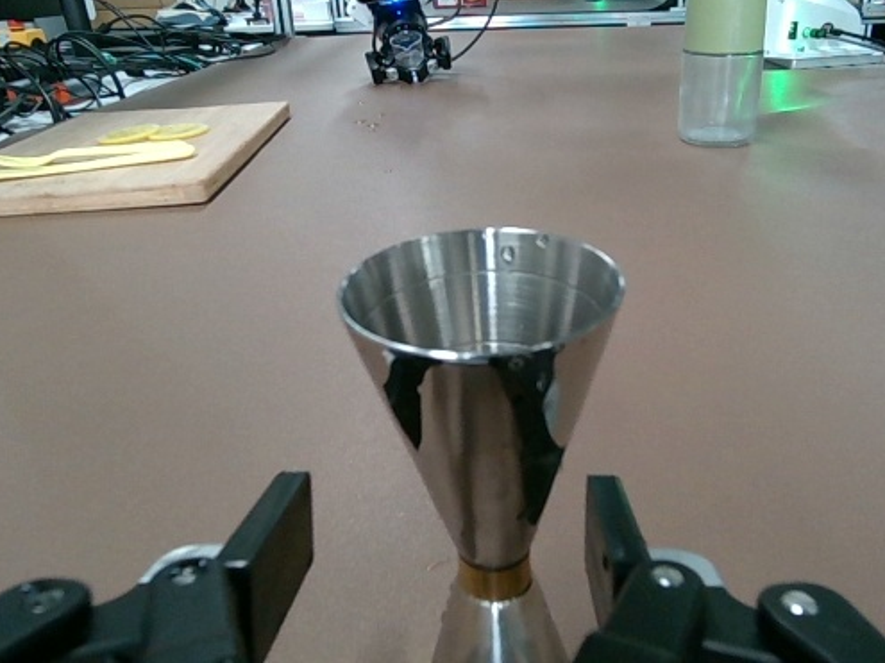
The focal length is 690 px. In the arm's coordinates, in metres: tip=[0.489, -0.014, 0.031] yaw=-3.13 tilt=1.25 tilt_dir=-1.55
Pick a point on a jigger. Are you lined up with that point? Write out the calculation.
Jigger: pixel (480, 327)
Spot straight below the gripper: (463, 635)
Gap right in the picture ≈ 0.011 m
Gap up in the picture ≈ -0.013 m, after correcting for the viewing angle (in raw pixels, the point is above the landing spot)
Picture right, in the arm's axes = (cos(yaw), sin(yaw)) = (cos(-3.13), sin(-3.13)) = (-1.000, -0.012)
Picture up, in the arm's axes = (-sin(yaw), cos(yaw)) = (0.012, -1.000)
Move = gap right × picture right + gap up × picture up = 0.011 × (-1.000, -0.012) + (-0.013) × (0.012, -1.000) = (-0.011, 0.013) m
Goal = tip + move = (0.489, -0.014) + (-0.011, 0.013) = (0.478, -0.001) m
Length of the move = √((-0.011)² + 0.013²) = 0.017 m
Lined up (within 0.02 m)? 0.017 < 0.02, so yes
